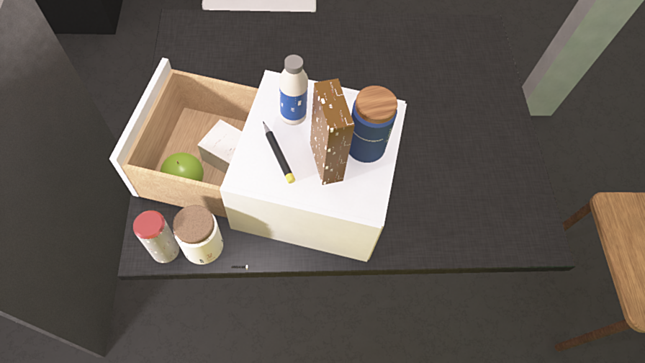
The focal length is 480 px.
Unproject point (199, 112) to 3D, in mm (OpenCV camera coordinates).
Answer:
(-276, -155, 1084)

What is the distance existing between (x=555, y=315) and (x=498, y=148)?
3.436 feet

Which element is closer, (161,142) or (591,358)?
(161,142)

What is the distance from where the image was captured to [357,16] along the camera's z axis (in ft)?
4.183

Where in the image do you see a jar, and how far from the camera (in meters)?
(198, 234), 0.837 meters

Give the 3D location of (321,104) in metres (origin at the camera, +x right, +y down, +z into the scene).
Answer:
(-0.002, -0.112, 0.707)

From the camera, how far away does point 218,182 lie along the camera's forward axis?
1.004 metres

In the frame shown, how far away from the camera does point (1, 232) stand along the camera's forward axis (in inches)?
42.09

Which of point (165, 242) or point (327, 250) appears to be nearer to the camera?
point (165, 242)

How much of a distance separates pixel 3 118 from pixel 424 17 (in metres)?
1.051

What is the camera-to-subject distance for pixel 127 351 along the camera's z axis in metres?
1.678

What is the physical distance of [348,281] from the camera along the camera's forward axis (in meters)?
1.843

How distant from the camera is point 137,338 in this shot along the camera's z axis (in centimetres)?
170.1

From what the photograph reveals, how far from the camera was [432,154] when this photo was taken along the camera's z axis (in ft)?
3.557

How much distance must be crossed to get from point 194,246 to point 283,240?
185 millimetres

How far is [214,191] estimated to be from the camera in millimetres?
877

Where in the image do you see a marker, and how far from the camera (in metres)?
(278, 155), 0.844 metres

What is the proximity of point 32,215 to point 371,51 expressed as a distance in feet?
3.087

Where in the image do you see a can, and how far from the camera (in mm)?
(156,236), 819 mm

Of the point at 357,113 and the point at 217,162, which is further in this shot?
the point at 217,162
